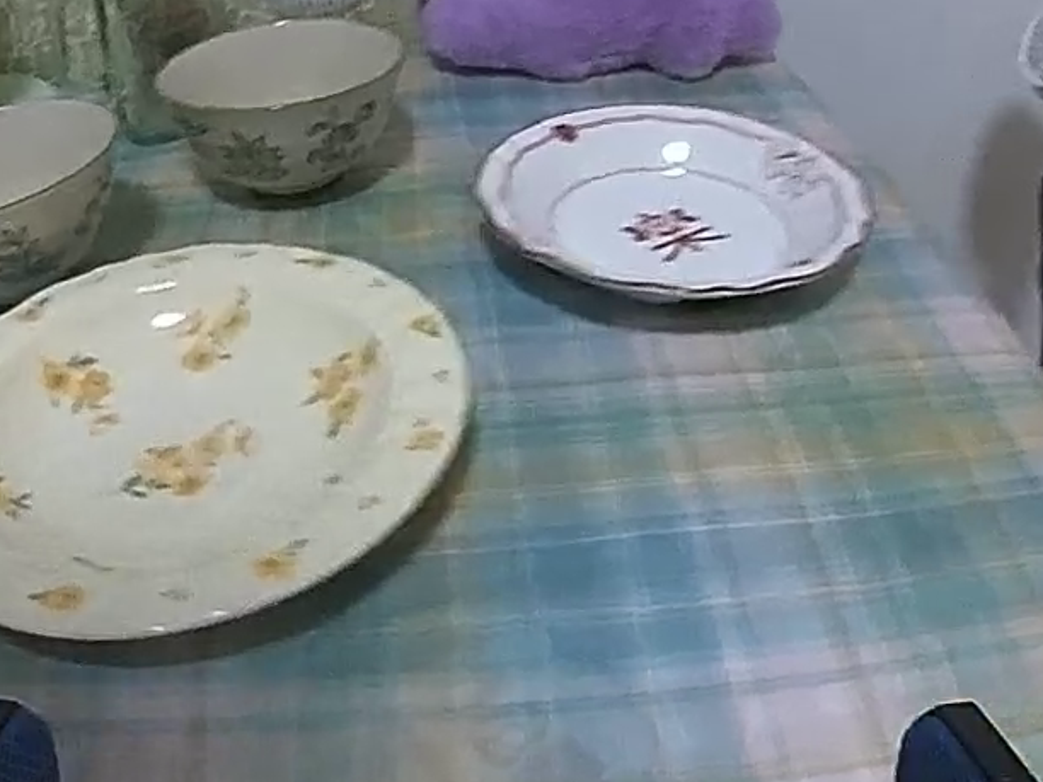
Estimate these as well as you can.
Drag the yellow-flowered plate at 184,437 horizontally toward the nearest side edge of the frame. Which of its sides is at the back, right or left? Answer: right
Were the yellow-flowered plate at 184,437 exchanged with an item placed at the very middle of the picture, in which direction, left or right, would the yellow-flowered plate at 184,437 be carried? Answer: right
